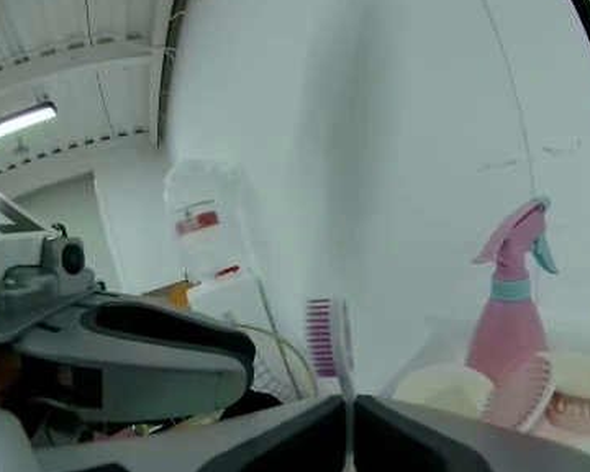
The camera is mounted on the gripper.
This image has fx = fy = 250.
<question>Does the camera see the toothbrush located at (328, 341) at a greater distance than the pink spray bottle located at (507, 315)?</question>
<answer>no</answer>
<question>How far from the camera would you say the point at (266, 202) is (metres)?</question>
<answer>0.824 m</answer>
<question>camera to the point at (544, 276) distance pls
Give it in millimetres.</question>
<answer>189 mm</answer>
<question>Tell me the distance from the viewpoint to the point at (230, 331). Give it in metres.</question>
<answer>0.141 m</answer>
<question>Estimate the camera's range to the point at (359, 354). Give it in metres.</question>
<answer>0.546 m</answer>
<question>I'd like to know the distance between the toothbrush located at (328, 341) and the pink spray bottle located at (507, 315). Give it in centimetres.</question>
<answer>14.2 cm</answer>
